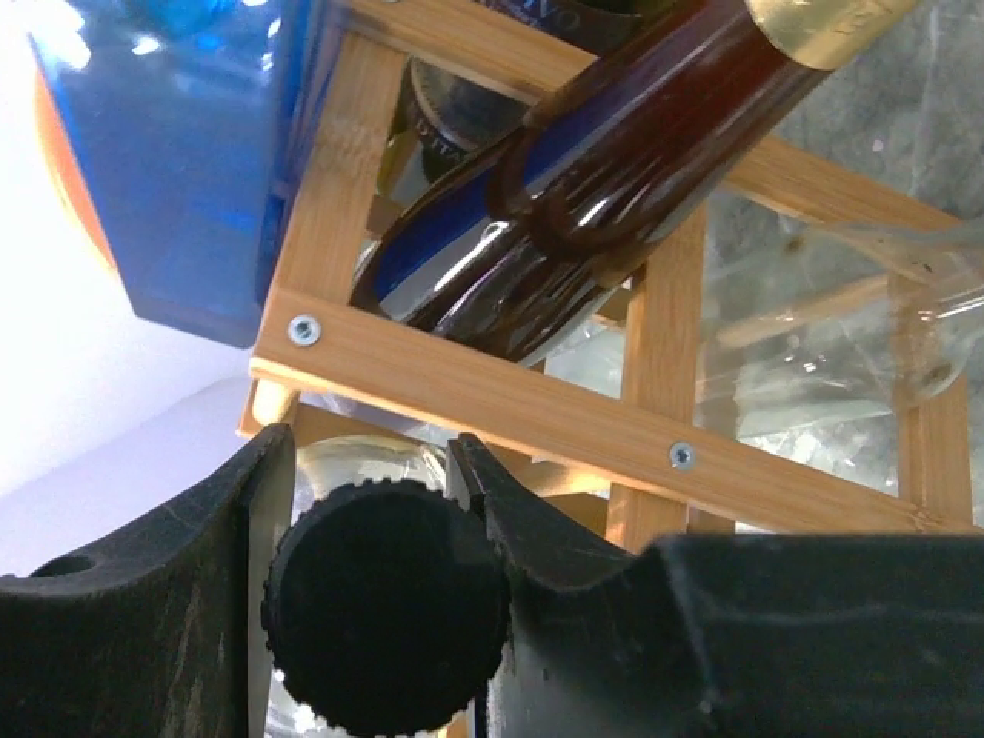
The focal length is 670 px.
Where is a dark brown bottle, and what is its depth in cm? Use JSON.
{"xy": [500, 262], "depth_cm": 20.0}
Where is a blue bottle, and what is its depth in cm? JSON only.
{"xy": [186, 80], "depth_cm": 13.3}
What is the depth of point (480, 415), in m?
0.164
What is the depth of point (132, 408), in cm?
92.9
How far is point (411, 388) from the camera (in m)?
0.161
